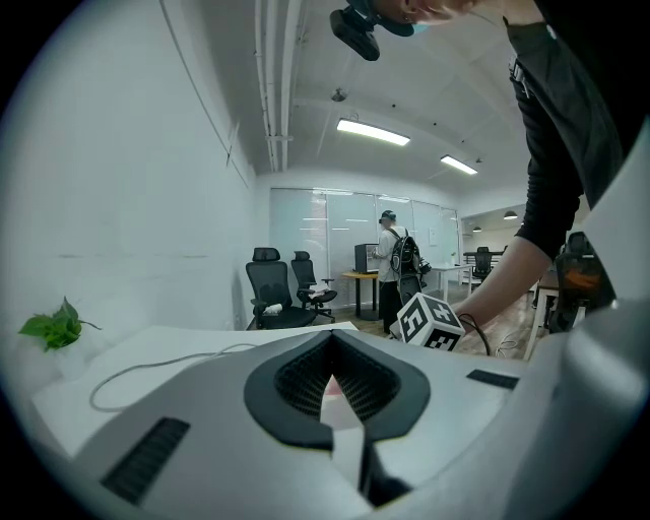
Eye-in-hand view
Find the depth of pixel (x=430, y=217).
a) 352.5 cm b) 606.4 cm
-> a)
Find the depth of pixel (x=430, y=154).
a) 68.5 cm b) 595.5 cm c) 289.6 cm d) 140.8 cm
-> c)
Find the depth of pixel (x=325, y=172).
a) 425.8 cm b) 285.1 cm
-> b)
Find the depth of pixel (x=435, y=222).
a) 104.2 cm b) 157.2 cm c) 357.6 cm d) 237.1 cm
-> c)
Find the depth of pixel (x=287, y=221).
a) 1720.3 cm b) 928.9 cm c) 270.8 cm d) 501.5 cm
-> c)
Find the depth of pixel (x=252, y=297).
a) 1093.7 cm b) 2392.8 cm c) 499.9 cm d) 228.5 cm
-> d)
